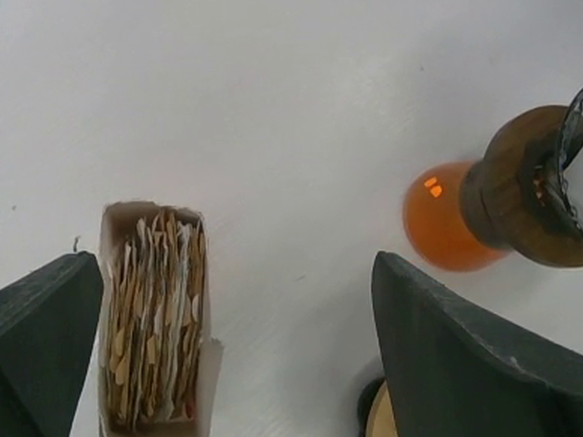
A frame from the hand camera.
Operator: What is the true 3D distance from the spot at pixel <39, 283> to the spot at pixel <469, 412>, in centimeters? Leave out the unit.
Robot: 7.9
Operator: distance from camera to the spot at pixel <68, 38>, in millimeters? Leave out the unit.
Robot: 446
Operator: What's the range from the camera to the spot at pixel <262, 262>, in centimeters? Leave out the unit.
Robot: 45.6
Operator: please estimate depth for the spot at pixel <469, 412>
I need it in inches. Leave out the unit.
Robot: 3.2
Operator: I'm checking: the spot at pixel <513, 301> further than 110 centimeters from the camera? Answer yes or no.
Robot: no
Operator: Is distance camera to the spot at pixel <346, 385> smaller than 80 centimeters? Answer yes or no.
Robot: yes
